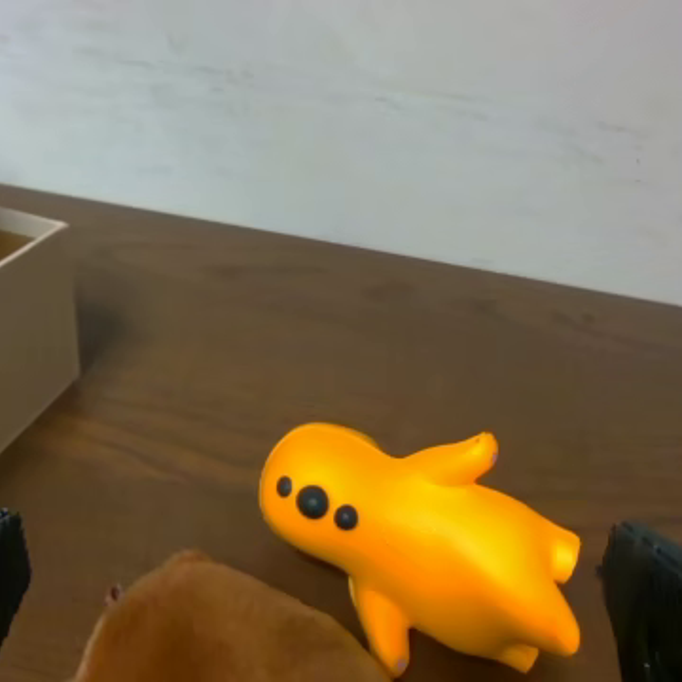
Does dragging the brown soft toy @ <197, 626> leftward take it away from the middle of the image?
Yes

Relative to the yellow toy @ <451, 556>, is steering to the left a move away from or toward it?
Away from

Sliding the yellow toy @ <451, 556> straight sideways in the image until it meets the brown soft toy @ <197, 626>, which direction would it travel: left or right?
Left

